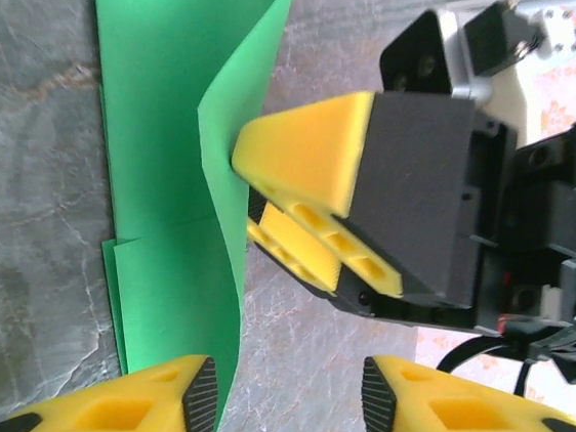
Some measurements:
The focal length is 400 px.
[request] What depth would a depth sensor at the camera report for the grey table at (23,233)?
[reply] Approximately 8.7 cm.
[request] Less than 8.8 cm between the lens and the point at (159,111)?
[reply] Nope.
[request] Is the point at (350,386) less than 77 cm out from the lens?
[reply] Yep.
